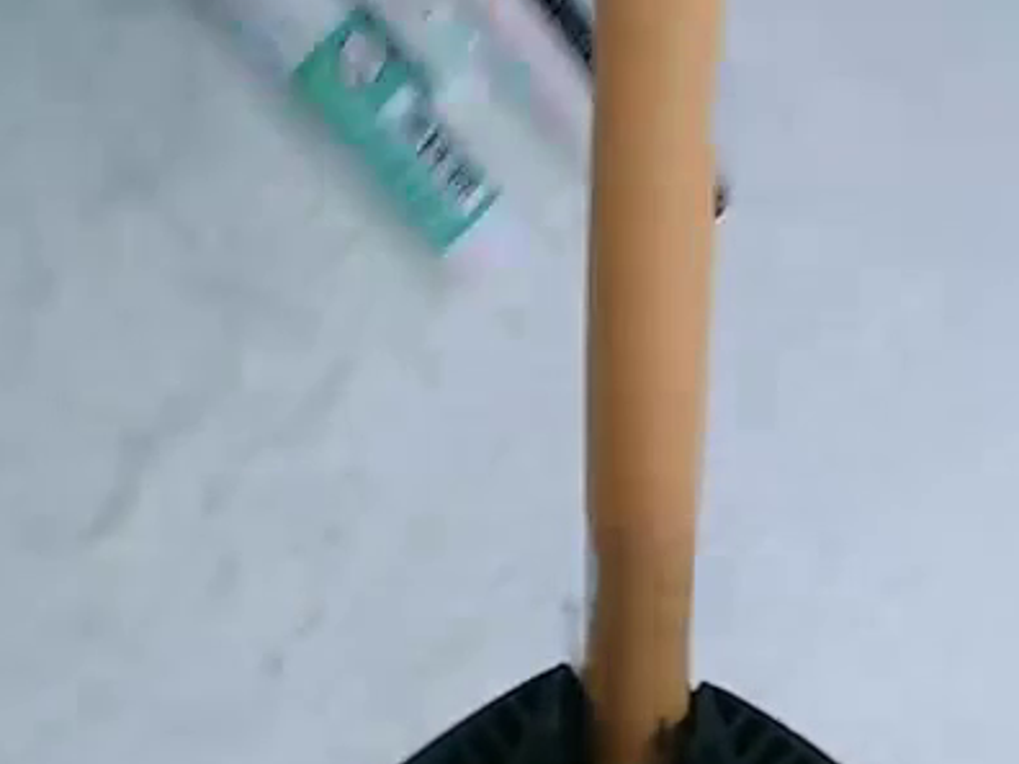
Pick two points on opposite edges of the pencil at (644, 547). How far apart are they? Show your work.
Physical size ≈ 1.1 cm
Endpoints: (587, 546), (692, 548)
Size in pixels = √((692 - 587)² + (548 - 546)²) = 105 px
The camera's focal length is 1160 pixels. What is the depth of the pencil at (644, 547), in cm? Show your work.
Depth = focal length × physical size / size in pixels = 1160 × 1.1 / 105 = 12.2 cm
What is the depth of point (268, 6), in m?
0.26
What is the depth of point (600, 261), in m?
0.11
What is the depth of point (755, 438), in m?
0.34
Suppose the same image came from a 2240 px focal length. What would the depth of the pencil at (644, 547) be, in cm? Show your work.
Depth = focal length × physical size / size in pixels = 2240 × 1.1 / 105 = 23.5 cm
